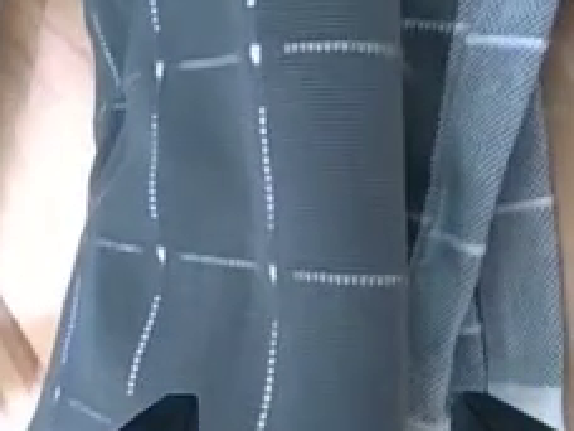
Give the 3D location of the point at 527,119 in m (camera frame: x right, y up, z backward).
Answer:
(0.042, 0.017, -0.148)

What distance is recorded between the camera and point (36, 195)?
29.8cm

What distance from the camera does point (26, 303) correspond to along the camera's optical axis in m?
0.319

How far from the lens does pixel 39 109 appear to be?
0.286 metres

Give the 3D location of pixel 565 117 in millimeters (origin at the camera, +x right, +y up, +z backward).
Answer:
(47, 16, -142)

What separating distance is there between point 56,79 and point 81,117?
0.019m

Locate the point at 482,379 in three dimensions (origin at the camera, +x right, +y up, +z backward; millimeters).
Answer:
(37, -32, -157)

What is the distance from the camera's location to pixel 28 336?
1.056ft

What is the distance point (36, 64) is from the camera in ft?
0.929

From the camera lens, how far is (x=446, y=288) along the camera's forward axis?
0.158 metres

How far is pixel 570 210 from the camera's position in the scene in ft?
0.471

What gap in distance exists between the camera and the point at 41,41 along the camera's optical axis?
0.279m

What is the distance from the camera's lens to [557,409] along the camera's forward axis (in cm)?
14.7
